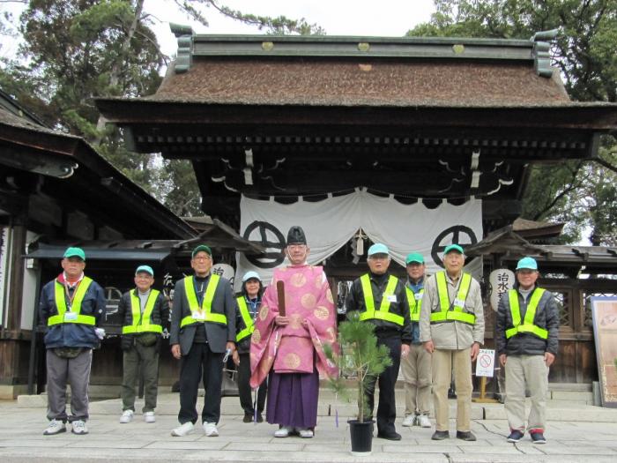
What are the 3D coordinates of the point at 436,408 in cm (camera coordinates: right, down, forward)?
(117, 161, 563)

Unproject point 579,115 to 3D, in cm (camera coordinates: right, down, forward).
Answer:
(374, -159, 852)

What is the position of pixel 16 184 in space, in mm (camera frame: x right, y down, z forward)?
(-4629, -740, 9800)

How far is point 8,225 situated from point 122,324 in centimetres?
361

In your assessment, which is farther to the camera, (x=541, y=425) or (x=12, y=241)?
(x=12, y=241)

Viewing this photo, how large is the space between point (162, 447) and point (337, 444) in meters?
1.45

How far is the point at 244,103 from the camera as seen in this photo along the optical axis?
8548 mm

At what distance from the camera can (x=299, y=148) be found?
940cm

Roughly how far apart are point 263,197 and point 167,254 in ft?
5.69

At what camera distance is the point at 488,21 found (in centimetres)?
2117

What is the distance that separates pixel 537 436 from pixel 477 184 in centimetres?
480

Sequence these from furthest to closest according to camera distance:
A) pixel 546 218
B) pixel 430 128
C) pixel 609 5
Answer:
pixel 546 218 > pixel 609 5 > pixel 430 128

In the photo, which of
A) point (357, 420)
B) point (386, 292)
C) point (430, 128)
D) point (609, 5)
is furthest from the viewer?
point (609, 5)

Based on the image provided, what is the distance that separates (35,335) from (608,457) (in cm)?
791

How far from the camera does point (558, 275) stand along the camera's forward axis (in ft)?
32.7

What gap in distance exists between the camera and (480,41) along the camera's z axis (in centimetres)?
1091

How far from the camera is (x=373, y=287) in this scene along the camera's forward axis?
226 inches

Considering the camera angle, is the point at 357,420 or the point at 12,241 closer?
the point at 357,420

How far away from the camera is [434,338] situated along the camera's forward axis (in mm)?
5737

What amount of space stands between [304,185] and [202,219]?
27.3 ft

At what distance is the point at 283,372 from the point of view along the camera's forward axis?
18.3 feet

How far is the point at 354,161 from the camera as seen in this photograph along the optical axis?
9898 millimetres
